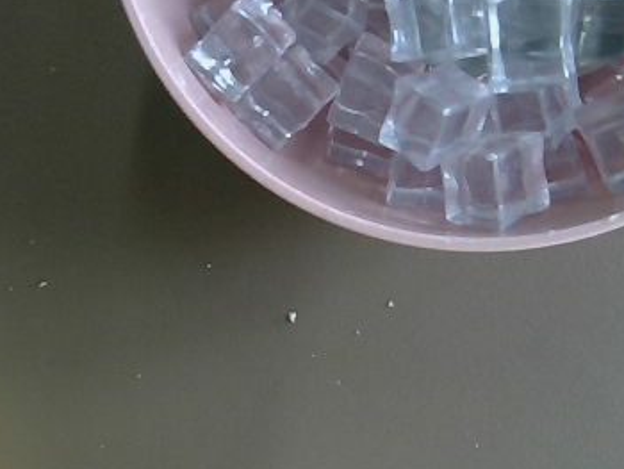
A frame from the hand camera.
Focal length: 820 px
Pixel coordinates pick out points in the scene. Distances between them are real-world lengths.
The distance separating point (x=93, y=157) and point (x=236, y=88) is roughly 95mm.
The camera sees point (x=312, y=284) at a depth of 315mm.
Point (x=200, y=15) sits 264mm from the camera.
In this image, the depth of point (x=492, y=289) is roughly 312mm.
Point (x=93, y=157) sits 321mm from the camera.
The depth at point (x=236, y=88) is 251mm.
